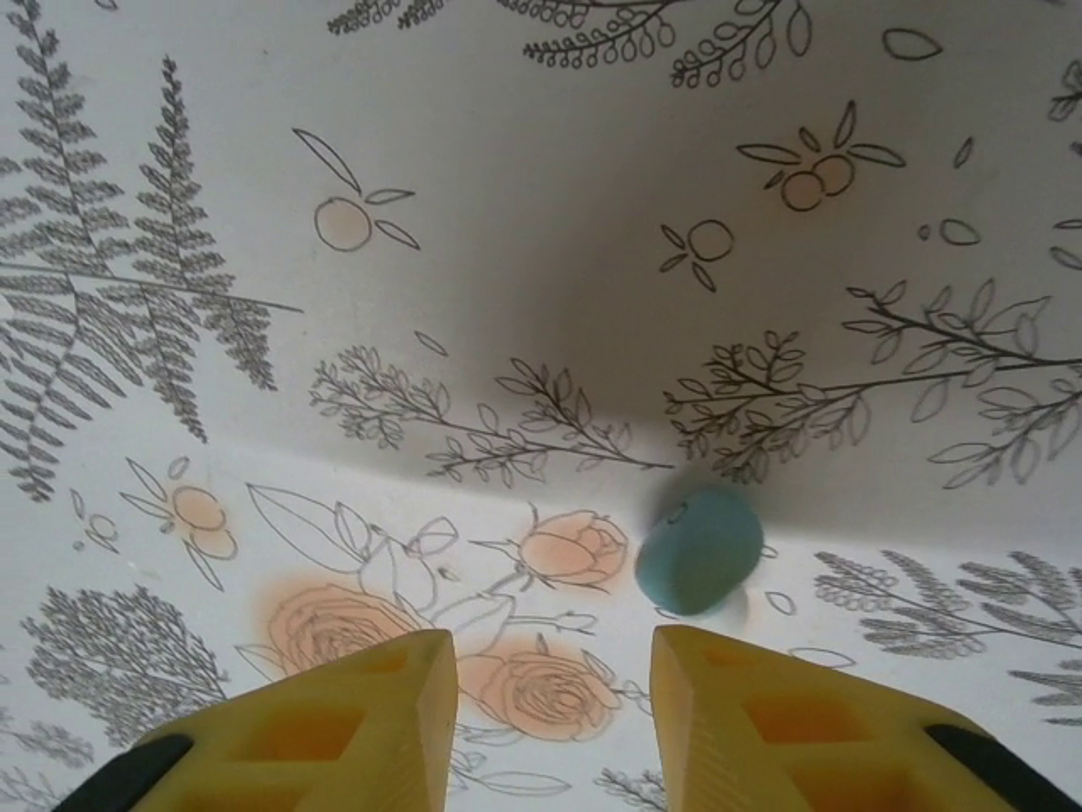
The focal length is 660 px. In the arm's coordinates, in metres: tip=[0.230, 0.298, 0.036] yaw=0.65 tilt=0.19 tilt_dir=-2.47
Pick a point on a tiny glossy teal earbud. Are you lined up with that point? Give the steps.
Tiny glossy teal earbud: pixel (704, 548)
Spot straight below the gripper: (578, 548)
Offset right in the image: about 0.020 m
Offset up in the image: about 0.008 m
Image right, in the arm's axes = (cos(yaw), sin(yaw)) = (cos(0.65), sin(0.65)) = (0.796, 0.605)
Image up, in the arm's axes = (-sin(yaw), cos(yaw)) = (-0.605, 0.796)
Move = offset right * image right + offset up * image up = 0.020 * (0.796, 0.605) + 0.008 * (-0.605, 0.796) = (0.011, 0.018) m
Target = tip + move = (0.230, 0.298) + (0.011, 0.018) = (0.241, 0.316) m
Distance to move = sqrt(0.011^2 + 0.018^2) = 0.021 m
Lined up (within 0.02 m)? 0.021 >= 0.02, so no
